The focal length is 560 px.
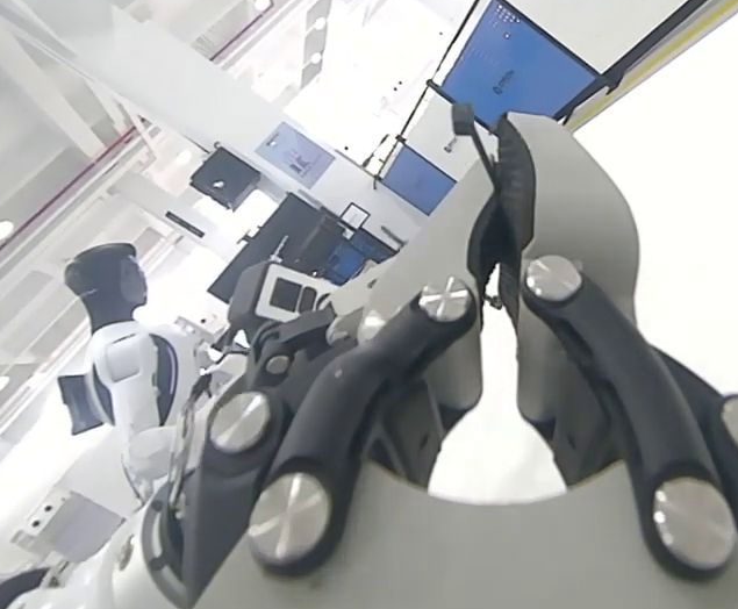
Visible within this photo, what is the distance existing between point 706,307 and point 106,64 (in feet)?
20.159

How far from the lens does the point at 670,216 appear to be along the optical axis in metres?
0.332

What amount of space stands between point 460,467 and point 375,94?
701.8cm

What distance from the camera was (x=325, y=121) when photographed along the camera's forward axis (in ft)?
22.637

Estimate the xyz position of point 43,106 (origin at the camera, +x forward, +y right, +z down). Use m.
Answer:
(6.405, -3.465, -2.246)

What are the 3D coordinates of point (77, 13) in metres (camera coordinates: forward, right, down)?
(5.085, -2.642, -2.704)

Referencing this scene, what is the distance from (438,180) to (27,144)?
4767mm

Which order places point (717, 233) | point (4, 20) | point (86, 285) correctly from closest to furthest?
point (717, 233) < point (86, 285) < point (4, 20)

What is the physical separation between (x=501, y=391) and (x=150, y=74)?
19.281 ft

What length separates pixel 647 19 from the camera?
2213 mm

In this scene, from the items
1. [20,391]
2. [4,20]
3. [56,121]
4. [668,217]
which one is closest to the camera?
[668,217]

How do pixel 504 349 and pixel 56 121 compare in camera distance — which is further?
pixel 56 121

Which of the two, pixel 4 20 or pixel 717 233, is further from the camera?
pixel 4 20

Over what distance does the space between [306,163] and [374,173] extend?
2.740ft

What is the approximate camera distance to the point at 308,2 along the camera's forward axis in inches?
270.15

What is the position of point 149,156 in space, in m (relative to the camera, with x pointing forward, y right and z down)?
(7.107, -2.627, -1.912)

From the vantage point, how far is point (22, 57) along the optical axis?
586.2 cm

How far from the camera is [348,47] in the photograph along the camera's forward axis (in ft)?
22.294

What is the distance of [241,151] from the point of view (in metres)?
5.541

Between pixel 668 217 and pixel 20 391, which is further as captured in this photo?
pixel 20 391

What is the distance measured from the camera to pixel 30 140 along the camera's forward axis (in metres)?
6.737

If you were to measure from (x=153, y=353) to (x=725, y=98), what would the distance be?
1.627 meters

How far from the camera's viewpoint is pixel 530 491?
0.340 m
